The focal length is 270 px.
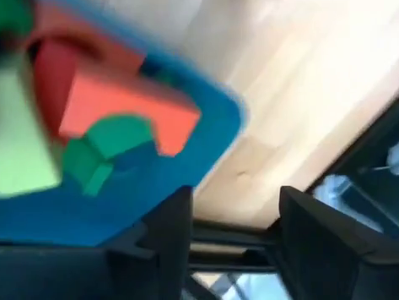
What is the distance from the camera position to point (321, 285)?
0.072m

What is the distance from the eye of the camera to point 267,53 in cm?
20.2

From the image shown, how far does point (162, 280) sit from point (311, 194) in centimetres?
32.0

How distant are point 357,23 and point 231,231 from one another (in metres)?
0.237

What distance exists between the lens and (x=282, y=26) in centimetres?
19.2

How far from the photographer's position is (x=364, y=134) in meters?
0.297

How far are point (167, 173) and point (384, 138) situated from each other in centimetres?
25.1

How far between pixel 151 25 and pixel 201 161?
88 millimetres

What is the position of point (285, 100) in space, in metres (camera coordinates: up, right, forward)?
(0.043, 0.074, 0.234)

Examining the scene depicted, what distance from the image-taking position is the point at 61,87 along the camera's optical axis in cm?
11.3

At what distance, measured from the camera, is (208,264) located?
1.083 feet

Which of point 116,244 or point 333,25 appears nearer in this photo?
point 116,244

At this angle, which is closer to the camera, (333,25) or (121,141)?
(121,141)

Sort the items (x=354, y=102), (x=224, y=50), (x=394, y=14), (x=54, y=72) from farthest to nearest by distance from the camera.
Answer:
(x=354, y=102) > (x=394, y=14) > (x=224, y=50) > (x=54, y=72)

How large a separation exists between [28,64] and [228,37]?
0.400 feet

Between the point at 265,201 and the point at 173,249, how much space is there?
10.53 inches

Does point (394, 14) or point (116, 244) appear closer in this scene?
point (116, 244)

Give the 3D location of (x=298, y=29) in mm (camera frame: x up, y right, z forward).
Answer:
(87, 72, 196)

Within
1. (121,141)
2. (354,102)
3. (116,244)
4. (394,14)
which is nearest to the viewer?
(116,244)

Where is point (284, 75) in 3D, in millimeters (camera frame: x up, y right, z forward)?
(60, 68, 218)

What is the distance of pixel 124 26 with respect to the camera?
0.530 feet

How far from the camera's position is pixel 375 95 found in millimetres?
267

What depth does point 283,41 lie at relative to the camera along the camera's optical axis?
199 mm
